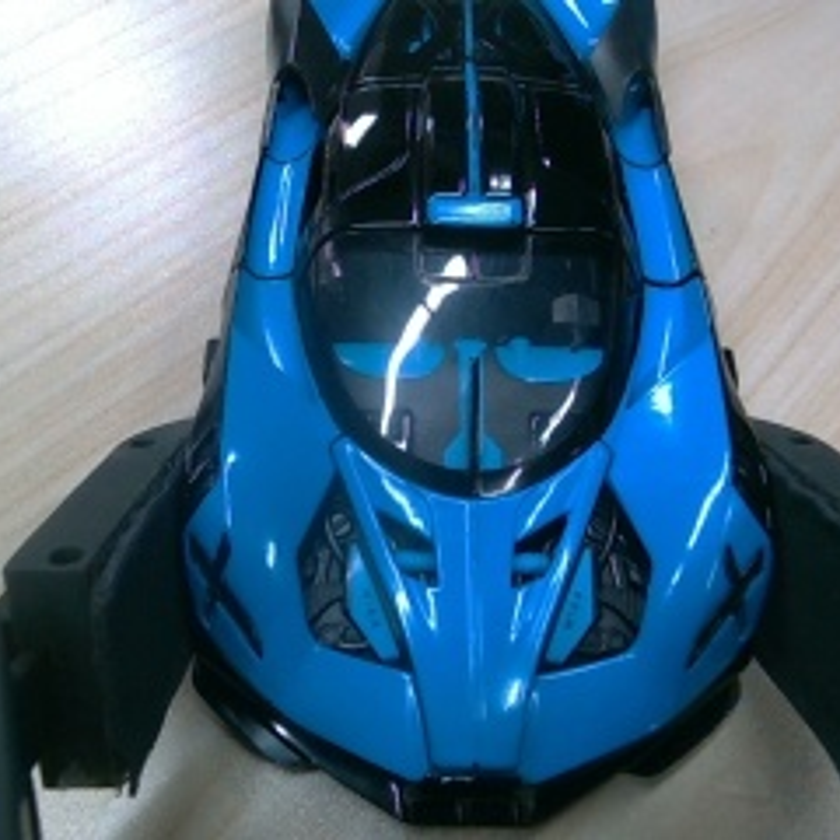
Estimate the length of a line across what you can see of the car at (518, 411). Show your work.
Physical size ≈ 5.9 cm
Edges: (201, 411), (743, 411)
Apparent size = 743 - 201 = 542 px
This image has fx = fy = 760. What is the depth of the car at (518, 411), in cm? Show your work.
Distance from the camera = focal length * physical size / apparent size = 760 * 5.9 / 542 = 8.3 cm
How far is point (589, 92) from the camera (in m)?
0.10
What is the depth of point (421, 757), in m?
0.07
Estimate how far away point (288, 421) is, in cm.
8.2
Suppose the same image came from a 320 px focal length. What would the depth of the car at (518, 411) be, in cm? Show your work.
Distance from the camera = focal length * physical size / apparent size = 320 * 5.9 / 542 = 3.5 cm
